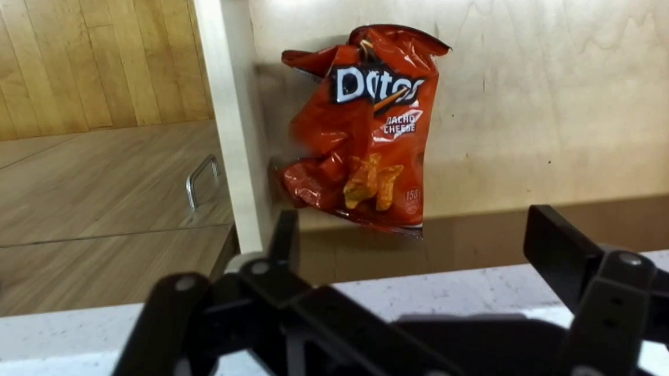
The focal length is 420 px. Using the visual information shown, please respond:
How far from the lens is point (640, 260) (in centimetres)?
11.6

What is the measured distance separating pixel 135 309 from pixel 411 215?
18.0cm

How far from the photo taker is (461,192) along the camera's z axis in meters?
0.338

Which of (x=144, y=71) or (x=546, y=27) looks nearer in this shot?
(x=546, y=27)

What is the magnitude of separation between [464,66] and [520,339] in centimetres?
25.2

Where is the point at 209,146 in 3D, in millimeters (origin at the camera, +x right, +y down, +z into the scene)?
(-200, -66, 678)

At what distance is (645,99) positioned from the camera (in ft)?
1.033

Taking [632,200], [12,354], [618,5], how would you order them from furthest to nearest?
[632,200], [618,5], [12,354]

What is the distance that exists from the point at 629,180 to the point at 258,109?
0.293m

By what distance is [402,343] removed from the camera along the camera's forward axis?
0.079 meters

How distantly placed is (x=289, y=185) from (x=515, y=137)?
0.578ft

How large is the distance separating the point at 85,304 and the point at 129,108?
782mm

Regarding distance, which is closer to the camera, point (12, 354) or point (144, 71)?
point (12, 354)

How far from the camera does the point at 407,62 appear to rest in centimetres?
25.6

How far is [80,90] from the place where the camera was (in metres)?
0.944

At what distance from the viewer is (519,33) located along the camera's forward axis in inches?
11.76

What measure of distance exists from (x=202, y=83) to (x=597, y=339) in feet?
3.165

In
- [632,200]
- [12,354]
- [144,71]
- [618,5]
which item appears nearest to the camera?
[12,354]

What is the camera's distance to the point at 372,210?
291 mm

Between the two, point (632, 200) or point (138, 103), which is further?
point (138, 103)

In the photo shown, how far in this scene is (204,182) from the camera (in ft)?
1.627

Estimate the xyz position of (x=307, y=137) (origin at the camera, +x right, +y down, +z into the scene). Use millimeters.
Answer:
(-18, -32, 272)

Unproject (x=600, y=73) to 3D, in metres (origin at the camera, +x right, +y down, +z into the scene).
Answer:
(0.193, -0.084, 0.308)
